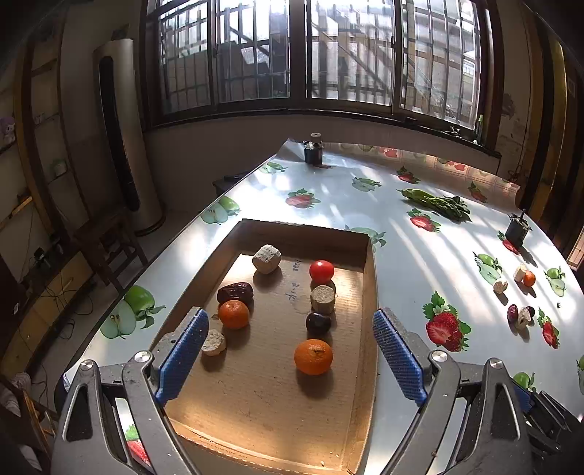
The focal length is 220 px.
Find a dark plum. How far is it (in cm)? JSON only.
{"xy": [318, 322], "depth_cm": 22.2}
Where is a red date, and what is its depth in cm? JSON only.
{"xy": [235, 292], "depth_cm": 25.1}
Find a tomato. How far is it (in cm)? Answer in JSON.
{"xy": [321, 271], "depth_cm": 27.6}
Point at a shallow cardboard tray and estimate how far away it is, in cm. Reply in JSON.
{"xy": [303, 234], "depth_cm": 33.7}
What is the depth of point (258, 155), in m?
1.405
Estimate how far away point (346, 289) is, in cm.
28.2
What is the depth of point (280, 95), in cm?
131.2
